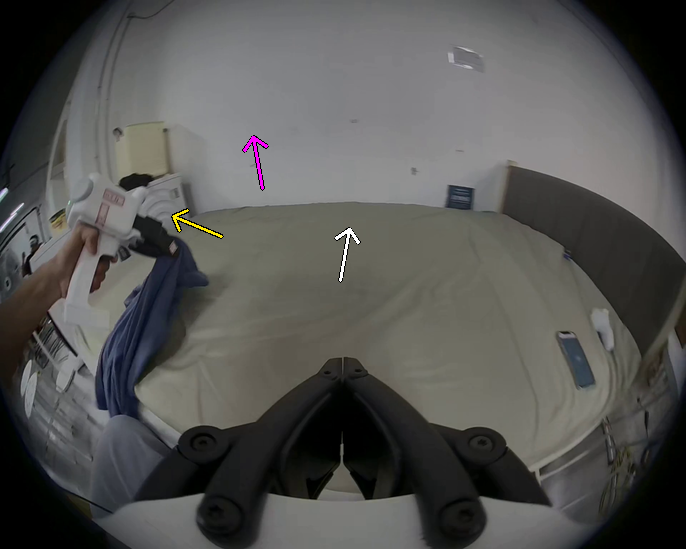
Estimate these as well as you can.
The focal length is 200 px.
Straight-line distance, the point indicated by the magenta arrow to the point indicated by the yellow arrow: 78.1 centimeters.
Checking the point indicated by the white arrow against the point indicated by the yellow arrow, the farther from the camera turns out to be the point indicated by the yellow arrow.
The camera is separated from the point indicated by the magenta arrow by 101.0 centimeters.
